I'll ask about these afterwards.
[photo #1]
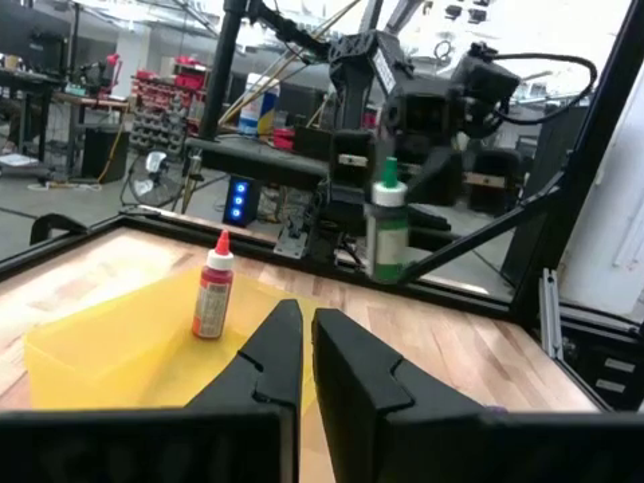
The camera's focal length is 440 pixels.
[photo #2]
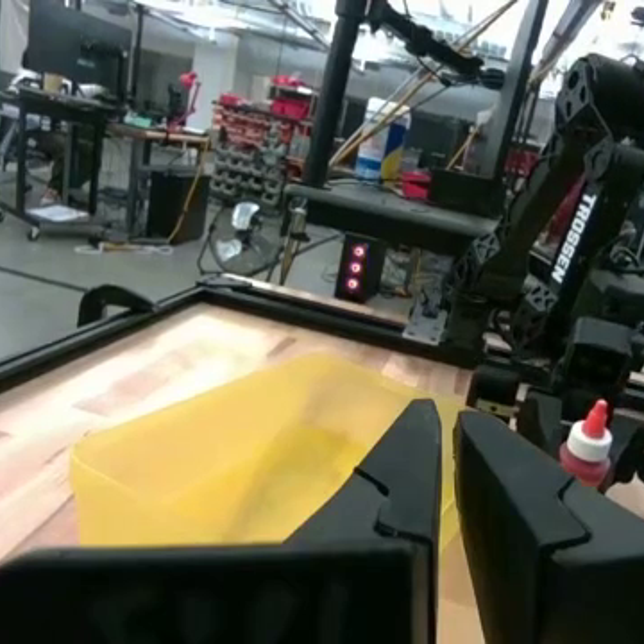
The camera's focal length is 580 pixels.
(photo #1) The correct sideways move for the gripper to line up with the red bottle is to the left.
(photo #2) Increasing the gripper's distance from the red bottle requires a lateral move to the left.
